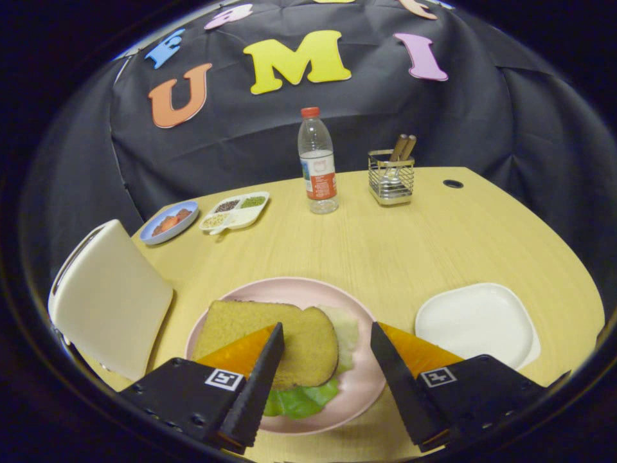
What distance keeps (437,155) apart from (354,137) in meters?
0.34

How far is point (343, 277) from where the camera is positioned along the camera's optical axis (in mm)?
261

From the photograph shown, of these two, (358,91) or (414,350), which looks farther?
(358,91)

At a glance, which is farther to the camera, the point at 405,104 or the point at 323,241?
the point at 405,104

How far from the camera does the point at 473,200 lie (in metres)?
0.34

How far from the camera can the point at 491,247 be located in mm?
224

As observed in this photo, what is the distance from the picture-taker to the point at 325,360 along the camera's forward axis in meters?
0.14

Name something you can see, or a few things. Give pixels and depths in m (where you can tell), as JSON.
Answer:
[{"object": "brown bread slice", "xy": [308, 346], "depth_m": 0.147}, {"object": "leafy greens", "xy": [301, 400]}, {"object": "white tray", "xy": [476, 323], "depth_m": 0.139}, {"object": "pink plate", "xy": [358, 386], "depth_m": 0.124}, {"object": "water bottle", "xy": [317, 164]}, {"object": "wire holder", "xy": [391, 175]}]

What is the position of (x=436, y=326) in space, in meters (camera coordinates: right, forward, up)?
(0.124, 0.156, -0.109)

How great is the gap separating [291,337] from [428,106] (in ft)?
2.85

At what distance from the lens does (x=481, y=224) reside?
0.903 ft

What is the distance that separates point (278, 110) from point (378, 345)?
0.78 meters

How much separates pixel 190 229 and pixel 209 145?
0.42m

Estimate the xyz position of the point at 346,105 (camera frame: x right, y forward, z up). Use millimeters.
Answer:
(114, 585, 509)

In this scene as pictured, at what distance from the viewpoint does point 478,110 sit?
45.5 centimetres

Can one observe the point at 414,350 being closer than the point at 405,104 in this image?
Yes

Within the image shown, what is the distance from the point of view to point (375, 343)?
0.12 m

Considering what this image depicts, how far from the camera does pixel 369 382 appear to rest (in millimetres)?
123
